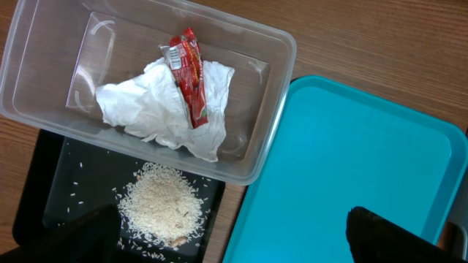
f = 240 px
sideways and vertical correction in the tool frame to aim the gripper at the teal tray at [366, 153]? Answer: The in-plane displacement from the gripper axis to the teal tray at [366, 153] amounts to 20.8 centimeters to the right and 12.3 centimeters down.
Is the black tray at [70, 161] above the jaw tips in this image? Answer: Yes.
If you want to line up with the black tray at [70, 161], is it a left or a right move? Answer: Left for the black tray at [70, 161].
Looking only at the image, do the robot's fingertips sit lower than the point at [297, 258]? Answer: No.
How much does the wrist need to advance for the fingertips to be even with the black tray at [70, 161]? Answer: Roughly 23.7 centimeters.
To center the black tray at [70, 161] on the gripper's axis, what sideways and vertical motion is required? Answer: Shift 25.6 centimeters to the left and 12.9 centimeters down.
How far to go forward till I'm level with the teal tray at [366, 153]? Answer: Something like 25.1 centimeters.
